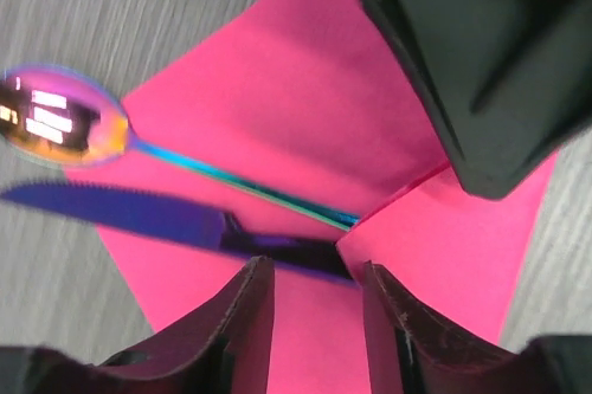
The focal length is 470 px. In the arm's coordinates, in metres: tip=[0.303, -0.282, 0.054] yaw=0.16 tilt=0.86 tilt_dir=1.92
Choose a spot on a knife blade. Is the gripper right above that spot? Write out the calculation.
Knife blade: pixel (146, 213)
Spot straight below the gripper: (337, 258)
Gap right in the image ~ -0.085 m
Gap up in the image ~ 0.017 m
Image right, in the arm's axes = (cos(yaw), sin(yaw)) = (cos(0.16), sin(0.16)) = (0.987, 0.159)
Image up, in the arm's axes = (-sin(yaw), cos(yaw)) = (-0.159, 0.987)
Move = gap right * image right + gap up * image up = -0.085 * (0.987, 0.159) + 0.017 * (-0.159, 0.987) = (-0.087, 0.003) m
Target = tip + move = (0.303, -0.282) + (-0.087, 0.003) = (0.216, -0.279) m
Length of the move = sqrt((-0.087)**2 + 0.003**2) = 0.087 m
Lined up (within 0.02 m)? 0.087 >= 0.02, so no
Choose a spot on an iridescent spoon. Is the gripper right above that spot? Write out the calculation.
Iridescent spoon: pixel (46, 109)
Spot straight below the gripper: (337, 258)
Gap right in the image ~ -0.109 m
Gap up in the image ~ 0.058 m
Image right, in the arm's axes = (cos(yaw), sin(yaw)) = (cos(0.16), sin(0.16)) = (0.987, 0.159)
Image up, in the arm's axes = (-sin(yaw), cos(yaw)) = (-0.159, 0.987)
Move = gap right * image right + gap up * image up = -0.109 * (0.987, 0.159) + 0.058 * (-0.159, 0.987) = (-0.117, 0.040) m
Target = tip + move = (0.303, -0.282) + (-0.117, 0.040) = (0.186, -0.242) m
Length of the move = sqrt((-0.117)**2 + 0.040**2) = 0.124 m
Lined up (within 0.02 m)? 0.124 >= 0.02, so no
